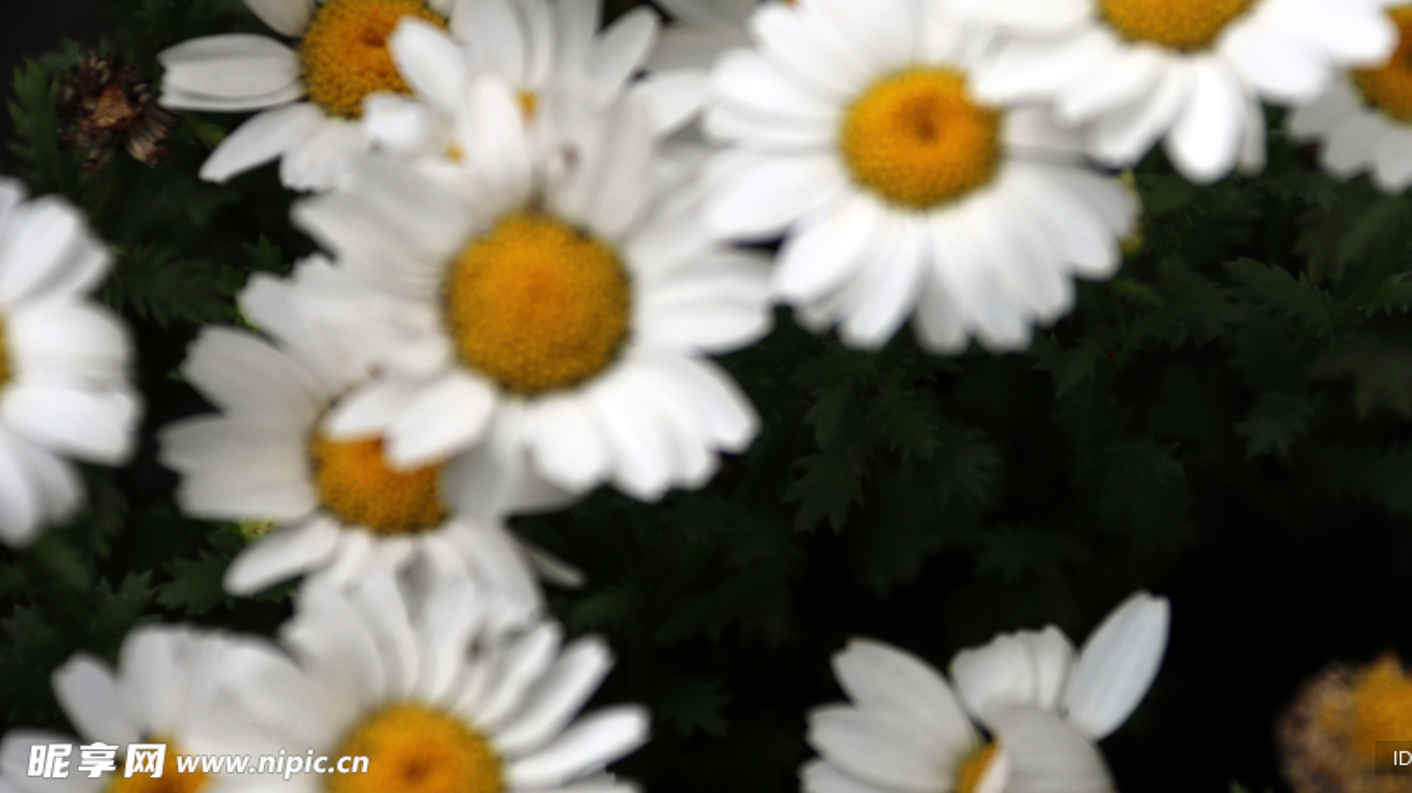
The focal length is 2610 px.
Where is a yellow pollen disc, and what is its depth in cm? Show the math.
Location: (537, 303)
Opposite edges: (446, 296), (629, 313)
Span in the image = √((629 − 446)² + (313 − 296)²) = 184 px
Real span ≈ 1.5 cm
Depth = focal length × real span / span in the image = 2610 × 1.5 / 184 = 21.3 cm
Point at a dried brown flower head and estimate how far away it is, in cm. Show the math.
Location: (112, 112)
Opposite edges: (69, 74), (165, 156)
Span in the image = √((165 − 69)² + (156 − 74)²) = 126 px
Real span ≈ 1.3 cm
Depth = focal length × real span / span in the image = 2610 × 1.3 / 126 = 26.9 cm
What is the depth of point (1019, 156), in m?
0.209
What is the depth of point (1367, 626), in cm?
31.3
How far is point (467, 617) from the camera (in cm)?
20.6
